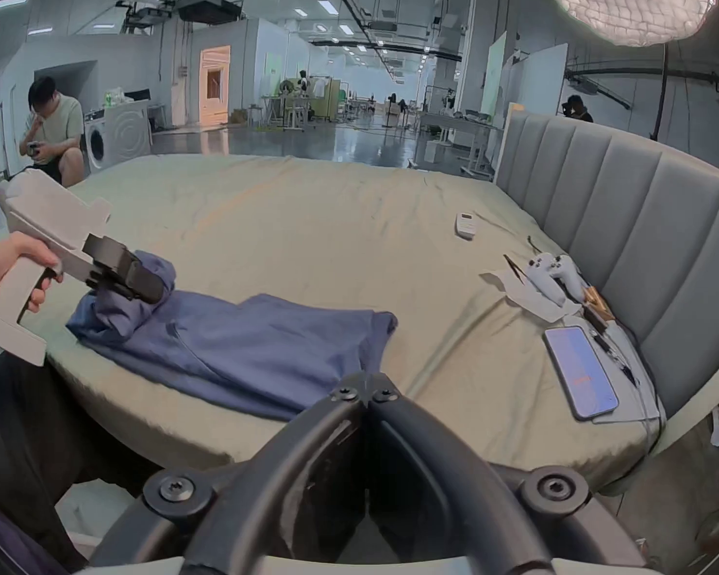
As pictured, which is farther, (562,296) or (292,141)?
(292,141)

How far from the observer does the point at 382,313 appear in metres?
0.364

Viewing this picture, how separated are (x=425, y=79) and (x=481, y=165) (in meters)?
3.668

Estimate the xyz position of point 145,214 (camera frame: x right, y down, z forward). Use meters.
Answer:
(-0.563, -0.174, 0.563)

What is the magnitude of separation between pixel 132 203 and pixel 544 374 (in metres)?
1.048

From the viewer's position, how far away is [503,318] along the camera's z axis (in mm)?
403

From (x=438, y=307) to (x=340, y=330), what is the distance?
16.8cm

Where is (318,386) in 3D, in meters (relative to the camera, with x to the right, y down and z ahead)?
(-0.042, 0.103, 0.273)

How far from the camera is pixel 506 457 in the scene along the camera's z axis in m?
0.231

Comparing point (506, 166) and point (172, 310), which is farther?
point (506, 166)

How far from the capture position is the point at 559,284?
0.486 m

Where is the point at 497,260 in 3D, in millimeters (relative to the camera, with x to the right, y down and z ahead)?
(297, -52, 543)

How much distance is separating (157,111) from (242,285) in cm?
820.0

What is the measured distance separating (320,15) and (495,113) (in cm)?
586.3

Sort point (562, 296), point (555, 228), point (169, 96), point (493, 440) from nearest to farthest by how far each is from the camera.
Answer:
point (493, 440), point (562, 296), point (555, 228), point (169, 96)

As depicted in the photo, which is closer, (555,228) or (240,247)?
(240,247)

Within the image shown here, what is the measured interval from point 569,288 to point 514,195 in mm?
566

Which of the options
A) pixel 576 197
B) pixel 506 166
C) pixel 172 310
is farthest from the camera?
pixel 506 166

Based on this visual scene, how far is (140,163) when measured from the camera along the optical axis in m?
1.015

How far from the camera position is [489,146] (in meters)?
3.671

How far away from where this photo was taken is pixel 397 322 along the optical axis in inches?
15.01

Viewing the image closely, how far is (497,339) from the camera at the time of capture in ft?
1.204

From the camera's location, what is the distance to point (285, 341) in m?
0.306
